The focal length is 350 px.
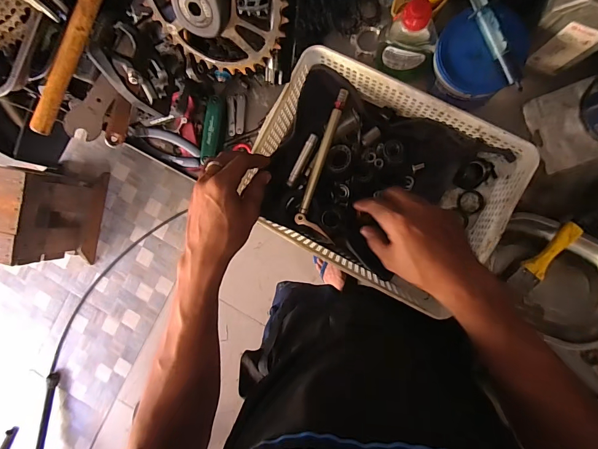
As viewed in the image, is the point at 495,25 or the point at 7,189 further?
the point at 7,189

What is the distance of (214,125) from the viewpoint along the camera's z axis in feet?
1.733

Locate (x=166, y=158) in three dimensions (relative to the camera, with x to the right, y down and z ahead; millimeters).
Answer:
(-210, -105, 554)

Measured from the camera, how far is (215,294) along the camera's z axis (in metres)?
0.401

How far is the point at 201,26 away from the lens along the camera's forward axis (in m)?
0.290

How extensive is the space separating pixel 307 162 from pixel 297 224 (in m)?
0.096

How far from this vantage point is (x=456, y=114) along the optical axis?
446 millimetres

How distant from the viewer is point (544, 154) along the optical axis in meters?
0.502

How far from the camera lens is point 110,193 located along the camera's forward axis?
1486 mm

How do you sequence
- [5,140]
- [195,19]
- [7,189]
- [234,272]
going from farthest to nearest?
[234,272], [7,189], [5,140], [195,19]

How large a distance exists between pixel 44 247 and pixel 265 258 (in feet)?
2.572

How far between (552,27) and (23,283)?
1.936 m

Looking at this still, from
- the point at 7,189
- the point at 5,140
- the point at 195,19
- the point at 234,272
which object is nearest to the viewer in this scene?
the point at 195,19

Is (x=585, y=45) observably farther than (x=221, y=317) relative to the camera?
No

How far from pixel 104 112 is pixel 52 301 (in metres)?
1.328

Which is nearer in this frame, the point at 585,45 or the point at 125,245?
the point at 585,45

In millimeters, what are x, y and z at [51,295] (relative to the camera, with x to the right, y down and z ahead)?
(-1068, 306, 1509)

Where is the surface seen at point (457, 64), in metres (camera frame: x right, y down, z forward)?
(0.195, -0.197, 0.430)

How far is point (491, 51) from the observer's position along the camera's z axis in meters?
0.418

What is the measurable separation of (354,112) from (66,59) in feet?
1.424

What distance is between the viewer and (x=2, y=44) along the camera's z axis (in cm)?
51.4

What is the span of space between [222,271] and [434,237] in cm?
22.9

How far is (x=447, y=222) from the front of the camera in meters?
0.374
